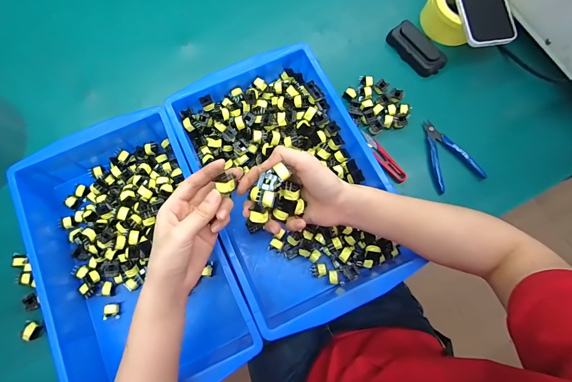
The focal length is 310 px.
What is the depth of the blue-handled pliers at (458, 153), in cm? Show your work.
Edges: (422, 125), (445, 188)
Real size across the line of sight ~ 10.9 cm
Size in the image = sqrt((445 - 422)**2 + (188 - 125)**2) = 67 px
Distance from the camera = focal length * real size / size in the image = 310 * 10.9 / 67 = 50.4 cm
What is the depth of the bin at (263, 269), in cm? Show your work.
Edges: (238, 62), (345, 313)
Real size across the line of sight ~ 40.5 cm
Size in the image = sqrt((345 - 238)**2 + (313 - 62)**2) = 273 px
Distance from the camera = focal length * real size / size in the image = 310 * 40.5 / 273 = 46.0 cm
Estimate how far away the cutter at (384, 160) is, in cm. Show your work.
Edges: (361, 132), (405, 181)
Real size across the line of sight ~ 10.7 cm
Size in the image = sqrt((405 - 361)**2 + (181 - 132)**2) = 66 px
Distance from the camera = focal length * real size / size in the image = 310 * 10.7 / 66 = 50.3 cm
